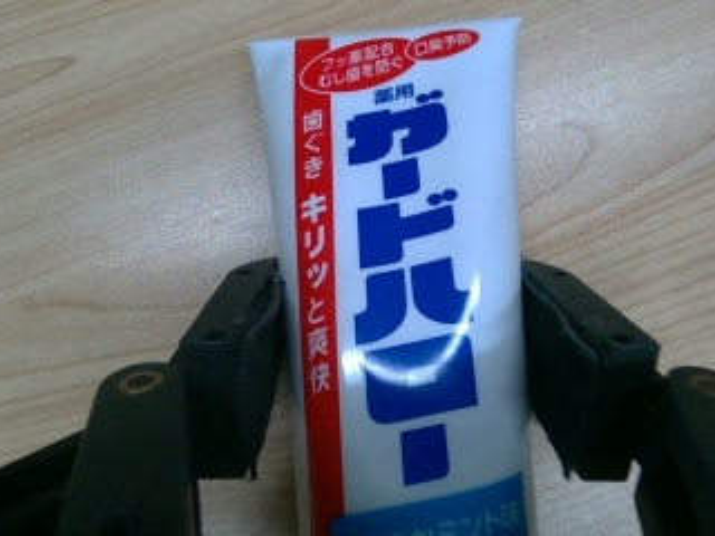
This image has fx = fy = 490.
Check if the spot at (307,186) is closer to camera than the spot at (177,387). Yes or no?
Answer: no
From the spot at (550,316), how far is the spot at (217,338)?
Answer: 5.0 cm
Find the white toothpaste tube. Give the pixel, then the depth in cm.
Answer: (401,224), 8.7 cm
